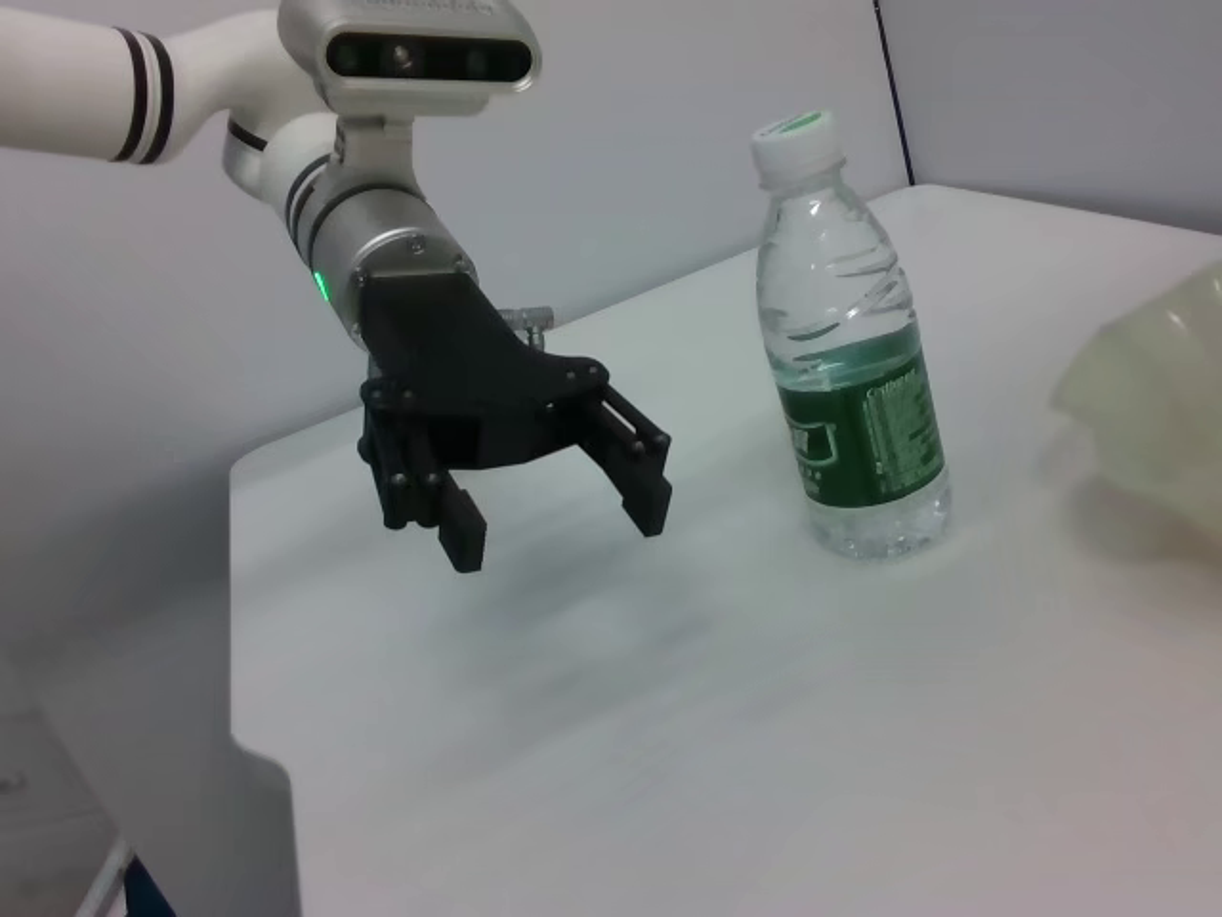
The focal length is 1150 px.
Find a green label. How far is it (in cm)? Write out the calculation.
Pixel: (869, 436)
Endpoints: (798, 456), (934, 420)
Apparent size = √((934 − 798)² + (456 − 420)²) = 141 px
Real size ≈ 5.6 cm
Distance = focal length × real size / apparent size = 1150 × 5.6 / 141 = 45.7 cm
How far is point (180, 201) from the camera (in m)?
0.80
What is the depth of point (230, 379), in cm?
84.9
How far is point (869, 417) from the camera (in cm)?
44.9
